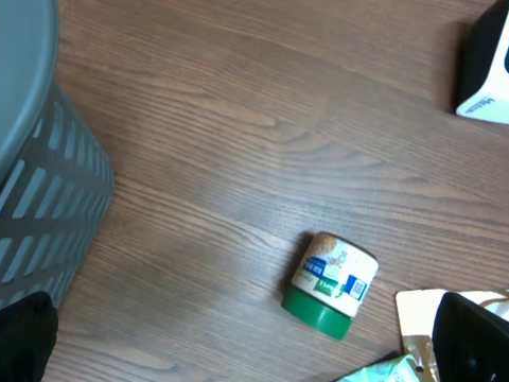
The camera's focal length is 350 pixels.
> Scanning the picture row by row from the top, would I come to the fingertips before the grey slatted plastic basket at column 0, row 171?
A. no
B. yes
A
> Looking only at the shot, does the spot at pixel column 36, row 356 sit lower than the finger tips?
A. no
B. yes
B
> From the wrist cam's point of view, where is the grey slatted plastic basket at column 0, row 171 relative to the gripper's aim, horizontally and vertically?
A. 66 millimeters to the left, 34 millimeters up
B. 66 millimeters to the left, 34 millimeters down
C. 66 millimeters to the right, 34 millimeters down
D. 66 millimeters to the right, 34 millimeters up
A
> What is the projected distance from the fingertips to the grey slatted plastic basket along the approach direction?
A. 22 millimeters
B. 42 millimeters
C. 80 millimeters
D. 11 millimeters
A
